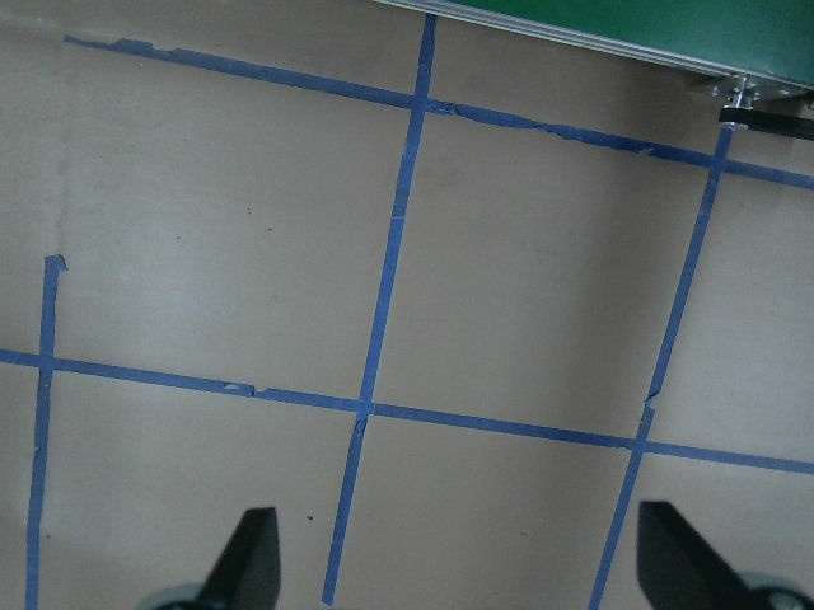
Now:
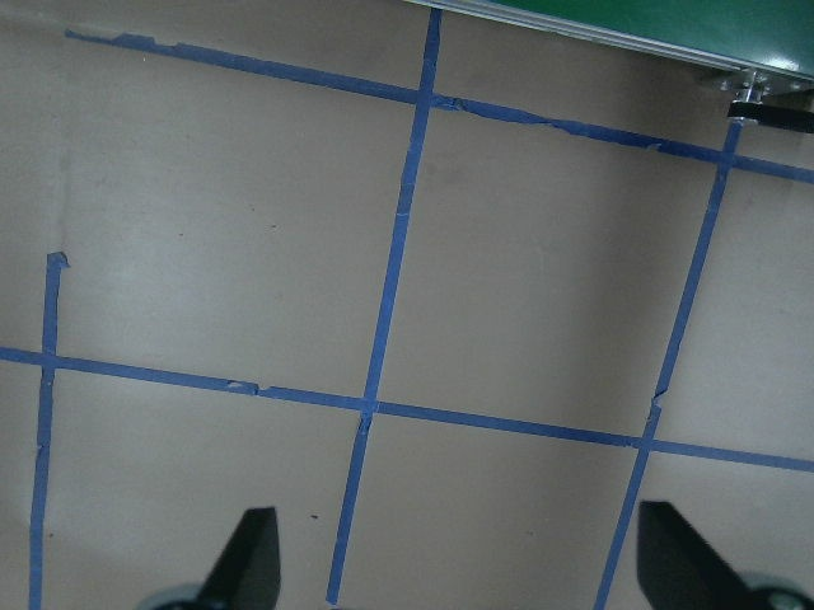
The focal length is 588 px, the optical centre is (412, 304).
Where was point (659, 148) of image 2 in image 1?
[651, 152]
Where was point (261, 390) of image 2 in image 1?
[257, 392]
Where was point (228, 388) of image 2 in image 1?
[224, 389]
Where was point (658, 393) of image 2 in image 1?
[651, 394]
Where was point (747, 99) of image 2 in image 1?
[737, 105]
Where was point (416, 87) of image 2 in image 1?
[411, 92]
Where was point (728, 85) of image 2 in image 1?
[718, 91]
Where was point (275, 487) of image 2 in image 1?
[272, 488]
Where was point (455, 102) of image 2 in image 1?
[450, 107]
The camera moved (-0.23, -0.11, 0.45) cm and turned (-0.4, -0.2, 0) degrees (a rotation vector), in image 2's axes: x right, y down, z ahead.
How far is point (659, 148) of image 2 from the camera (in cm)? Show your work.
In image 1: (651, 152)
Lens distortion: small
Without the rotation = (651, 152) rotated by (0.4, 0.2, 0) degrees = (654, 147)
Disparity in x = 654 - 659 = -5 px, too small to triangulate
Depth ≈ 44.8 cm
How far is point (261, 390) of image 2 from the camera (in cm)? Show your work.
In image 1: (257, 392)
Lens distortion: small
Without the rotation = (257, 392) rotated by (0.4, 0.2, 0) degrees = (259, 388)
Disparity in x = 259 - 261 = -2 px, too small to triangulate
Depth ≈ 46.5 cm
